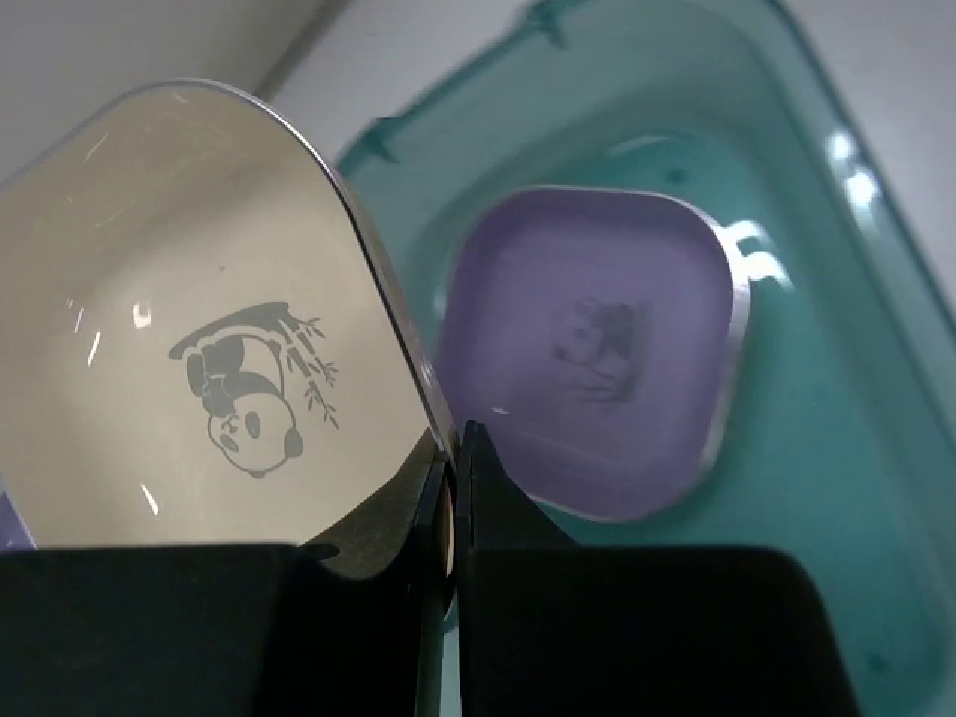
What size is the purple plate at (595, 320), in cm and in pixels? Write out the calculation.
Physical span ≈ 14.5 cm
Opposite edges: (555, 505), (621, 192)
Apparent span = sqrt((621 - 555)^2 + (505 - 192)^2) = 320 px
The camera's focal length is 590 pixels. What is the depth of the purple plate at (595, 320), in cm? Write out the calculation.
Depth = focal length * physical span / apparent span = 590 * 14.5 / 320 = 26.7 cm
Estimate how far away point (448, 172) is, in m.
0.345
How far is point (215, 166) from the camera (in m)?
0.169
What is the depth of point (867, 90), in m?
0.250
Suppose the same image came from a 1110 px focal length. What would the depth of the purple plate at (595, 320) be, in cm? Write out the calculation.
Depth = focal length * physical span / apparent span = 1110 * 14.5 / 320 = 50.3 cm
